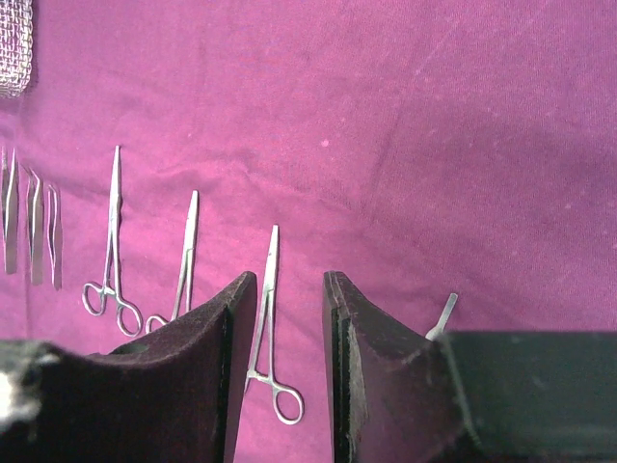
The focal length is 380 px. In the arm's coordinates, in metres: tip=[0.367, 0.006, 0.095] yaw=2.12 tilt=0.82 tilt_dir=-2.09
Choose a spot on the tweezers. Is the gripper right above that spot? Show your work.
Tweezers: pixel (10, 178)
Spot straight below the gripper: (353, 243)
Offset right in the picture ≈ -0.336 m
Offset up in the picture ≈ 0.028 m
Picture right, in the arm's axes = (cos(yaw), sin(yaw)) = (cos(2.12), sin(2.12)) = (-0.522, 0.853)
Picture up, in the arm's axes = (-sin(yaw), cos(yaw)) = (-0.853, -0.522)
Move = offset right × picture right + offset up × picture up = -0.336 × (-0.522, 0.853) + 0.028 × (-0.853, -0.522) = (0.152, -0.301) m
New position = tip + move = (0.367, 0.006) + (0.152, -0.301) = (0.519, -0.295) m
Length of the move = √(0.152² + (-0.301)²) = 0.337 m
Lined up (within 0.02 m)? 0.337 ≥ 0.02, so no
